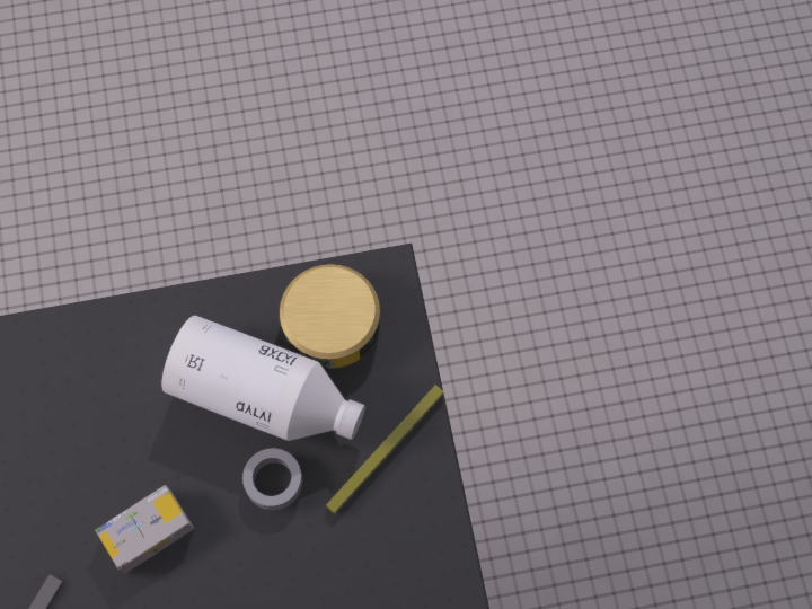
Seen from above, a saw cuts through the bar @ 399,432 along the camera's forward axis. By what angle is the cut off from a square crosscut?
Roughly 49 degrees.
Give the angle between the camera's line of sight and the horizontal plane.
Roughly 70 degrees.
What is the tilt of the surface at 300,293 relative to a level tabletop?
Roughly 0 degrees.
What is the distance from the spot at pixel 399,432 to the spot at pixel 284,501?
Roughly 11.1 centimeters.
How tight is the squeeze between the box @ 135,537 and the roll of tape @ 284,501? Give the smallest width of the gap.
Roughly 5.1 centimeters.
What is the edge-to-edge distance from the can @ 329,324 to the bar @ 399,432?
Roughly 6.4 centimeters.
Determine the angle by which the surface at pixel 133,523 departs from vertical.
Roughly 90 degrees.
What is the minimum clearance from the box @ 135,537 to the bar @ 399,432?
Roughly 11.0 centimeters.
